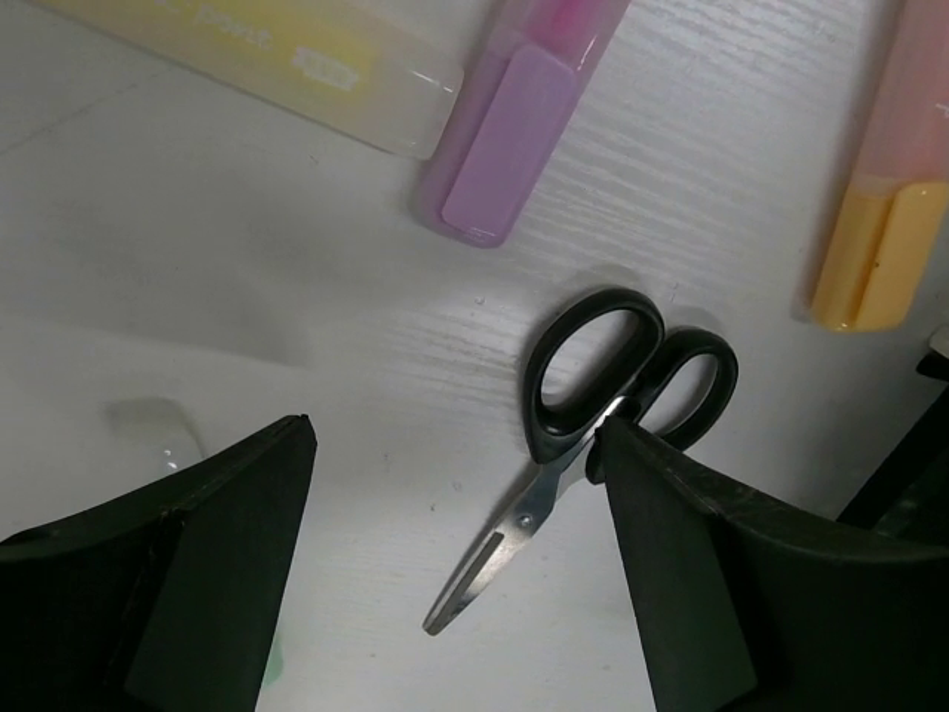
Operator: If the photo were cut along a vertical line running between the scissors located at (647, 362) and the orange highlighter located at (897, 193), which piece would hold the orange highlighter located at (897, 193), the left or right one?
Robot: right
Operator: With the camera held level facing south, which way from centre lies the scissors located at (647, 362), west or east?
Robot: west
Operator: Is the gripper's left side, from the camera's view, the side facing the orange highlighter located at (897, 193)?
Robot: no
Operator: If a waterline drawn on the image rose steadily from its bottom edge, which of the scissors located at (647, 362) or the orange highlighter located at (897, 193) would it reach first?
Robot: the scissors
